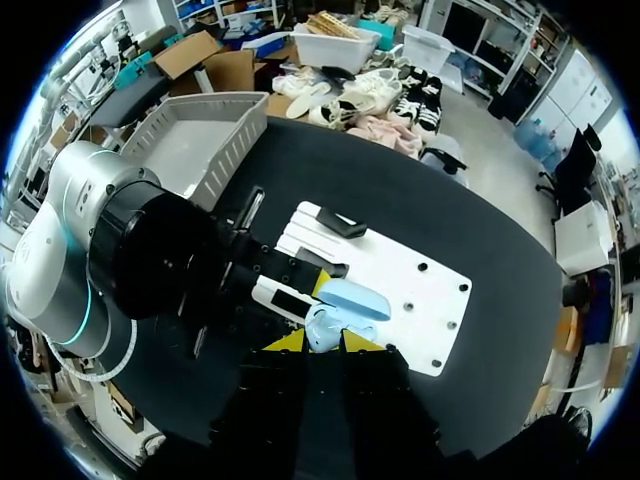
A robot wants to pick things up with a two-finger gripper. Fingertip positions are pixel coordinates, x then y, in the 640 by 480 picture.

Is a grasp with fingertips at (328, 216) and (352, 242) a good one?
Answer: No

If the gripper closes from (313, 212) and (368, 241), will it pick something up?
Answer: Yes

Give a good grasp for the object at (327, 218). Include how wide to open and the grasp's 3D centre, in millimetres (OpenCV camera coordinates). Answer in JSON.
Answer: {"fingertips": [[332, 241], [346, 216]], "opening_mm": 42, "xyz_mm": [21, -31, 290]}

